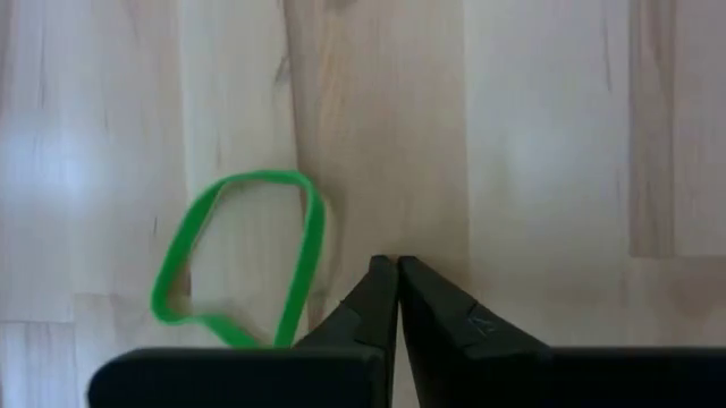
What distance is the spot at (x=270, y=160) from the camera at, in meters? The depth is 0.113 meters.
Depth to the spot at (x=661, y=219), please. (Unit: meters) About 0.102 meters.
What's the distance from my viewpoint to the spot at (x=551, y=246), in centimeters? Estimated at 10.6 centimeters.
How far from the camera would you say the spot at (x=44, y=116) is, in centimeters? The camera is 12.0 centimeters from the spot at (x=44, y=116).
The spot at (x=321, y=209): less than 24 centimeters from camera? yes
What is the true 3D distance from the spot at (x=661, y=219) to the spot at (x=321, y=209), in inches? roughly 3.8 inches
